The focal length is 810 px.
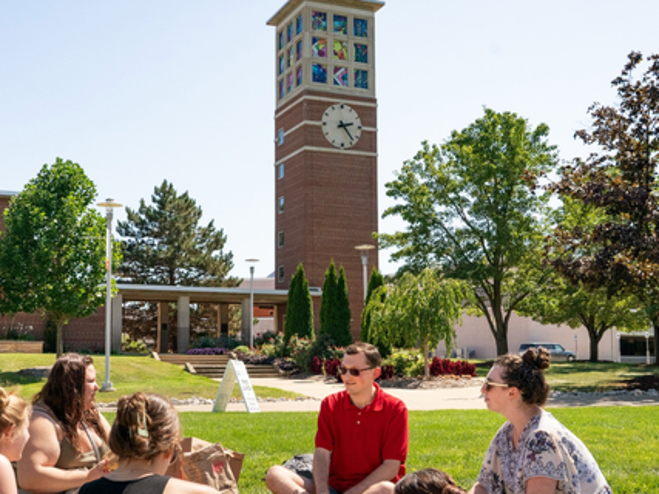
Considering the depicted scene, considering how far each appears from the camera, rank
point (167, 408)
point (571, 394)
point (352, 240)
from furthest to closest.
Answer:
point (352, 240)
point (571, 394)
point (167, 408)

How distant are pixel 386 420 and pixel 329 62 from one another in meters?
45.6

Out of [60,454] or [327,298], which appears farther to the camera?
[327,298]

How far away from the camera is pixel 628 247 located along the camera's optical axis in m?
22.7

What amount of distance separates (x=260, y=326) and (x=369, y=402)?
64.8 m

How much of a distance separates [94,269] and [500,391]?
23.0 metres

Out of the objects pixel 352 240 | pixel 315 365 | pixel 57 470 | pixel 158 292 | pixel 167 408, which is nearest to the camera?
pixel 167 408

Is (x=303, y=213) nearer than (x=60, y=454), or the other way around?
(x=60, y=454)

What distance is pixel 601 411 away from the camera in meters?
15.3

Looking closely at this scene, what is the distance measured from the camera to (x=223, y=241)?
59.4m

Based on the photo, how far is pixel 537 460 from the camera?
4037mm

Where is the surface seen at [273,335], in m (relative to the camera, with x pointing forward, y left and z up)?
(41.65, 2.86, -4.56)

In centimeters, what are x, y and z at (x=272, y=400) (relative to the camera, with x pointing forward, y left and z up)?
(2071, 146, -393)

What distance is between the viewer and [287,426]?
12.4 m

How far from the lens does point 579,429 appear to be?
11797 mm

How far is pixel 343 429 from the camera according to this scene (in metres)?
5.51

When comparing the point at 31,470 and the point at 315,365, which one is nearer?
the point at 31,470

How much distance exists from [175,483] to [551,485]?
5.98ft

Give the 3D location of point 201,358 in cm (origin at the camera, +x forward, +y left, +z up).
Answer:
(3566, 567, -495)

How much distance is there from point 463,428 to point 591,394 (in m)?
11.7

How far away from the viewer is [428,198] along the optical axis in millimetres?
37601

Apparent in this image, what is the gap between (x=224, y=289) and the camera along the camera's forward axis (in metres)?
41.2

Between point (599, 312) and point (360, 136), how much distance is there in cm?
1751
